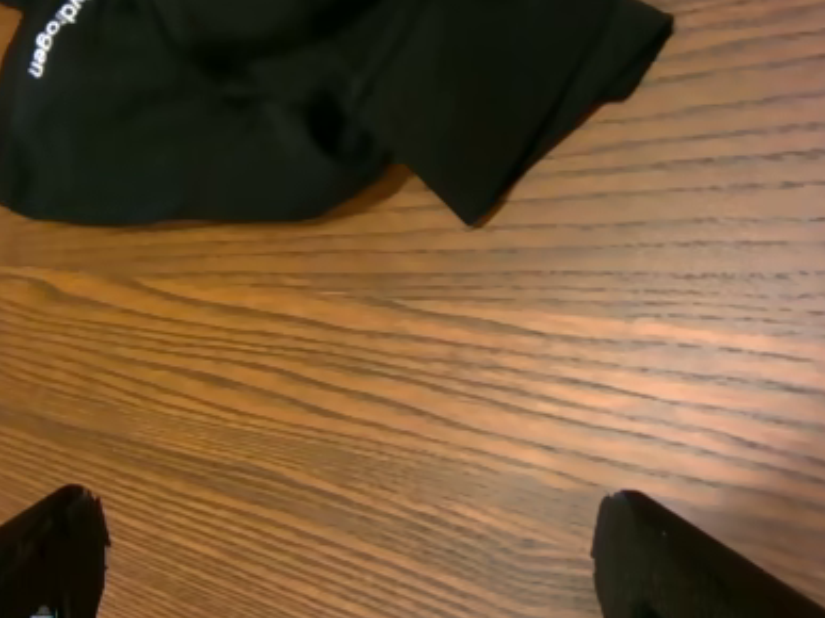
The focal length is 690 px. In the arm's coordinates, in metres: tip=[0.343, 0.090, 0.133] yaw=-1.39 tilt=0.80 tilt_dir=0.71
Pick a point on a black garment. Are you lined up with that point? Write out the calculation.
Black garment: at (280, 39)
Going straight down, the gripper lands at: (556, 480)
Gap right in the image ≈ -0.071 m
Gap up in the image ≈ 0.143 m
Image right, in the arm's axes = (cos(yaw), sin(yaw)) = (cos(-1.39), sin(-1.39)) = (0.180, -0.984)
Image up, in the arm's axes = (-sin(yaw), cos(yaw)) = (0.984, 0.180)
Move = gap right × image right + gap up × image up = -0.071 × (0.180, -0.984) + 0.143 × (0.984, 0.180) = (0.128, 0.096) m
New position = tip + move = (0.343, 0.090) + (0.128, 0.096) = (0.471, 0.186) m
Distance to move = √(0.128² + 0.096²) = 0.160 m
Lined up (within 0.02 m)? 0.160 ≥ 0.02, so no
